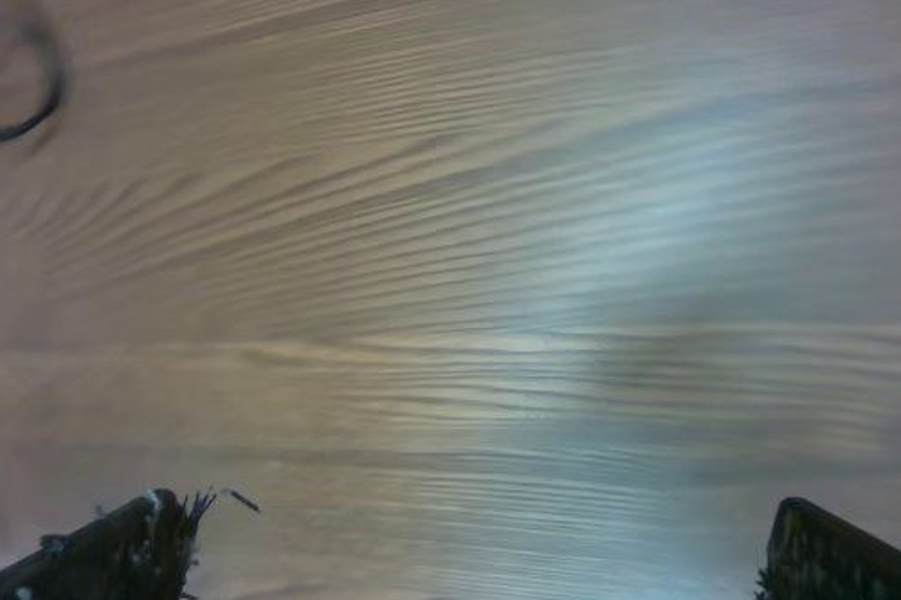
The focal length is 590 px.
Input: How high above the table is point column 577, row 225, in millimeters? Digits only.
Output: 0
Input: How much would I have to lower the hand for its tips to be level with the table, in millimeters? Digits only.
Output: 245
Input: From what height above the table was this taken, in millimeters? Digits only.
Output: 335
